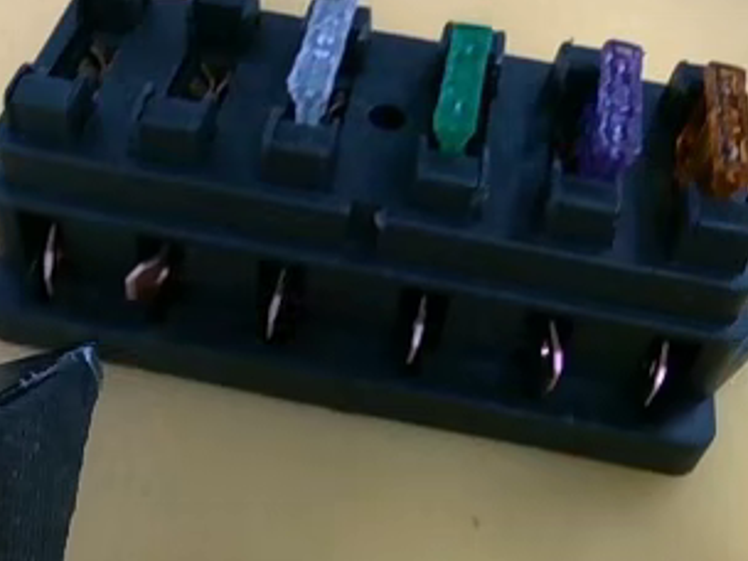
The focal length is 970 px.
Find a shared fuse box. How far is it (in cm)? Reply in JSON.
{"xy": [490, 244], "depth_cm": 11.2}
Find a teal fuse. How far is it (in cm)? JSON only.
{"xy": [458, 114], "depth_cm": 11.1}
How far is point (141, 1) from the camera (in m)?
0.131
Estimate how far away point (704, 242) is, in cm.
11.0
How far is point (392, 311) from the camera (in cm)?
12.1
